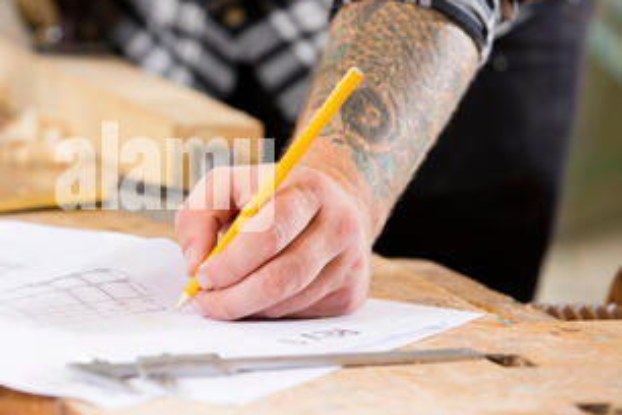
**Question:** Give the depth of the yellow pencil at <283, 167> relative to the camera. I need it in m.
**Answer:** approx. 0.979 meters

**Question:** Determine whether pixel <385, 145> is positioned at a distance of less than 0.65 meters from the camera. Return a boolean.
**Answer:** false

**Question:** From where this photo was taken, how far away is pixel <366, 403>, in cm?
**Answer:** approx. 88.0 centimeters

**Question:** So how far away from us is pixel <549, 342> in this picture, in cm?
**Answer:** approx. 97.3 centimeters

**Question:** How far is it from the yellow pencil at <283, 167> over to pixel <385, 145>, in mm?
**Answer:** approx. 122 millimeters

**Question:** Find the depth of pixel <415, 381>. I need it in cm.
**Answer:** approx. 91.0 centimeters

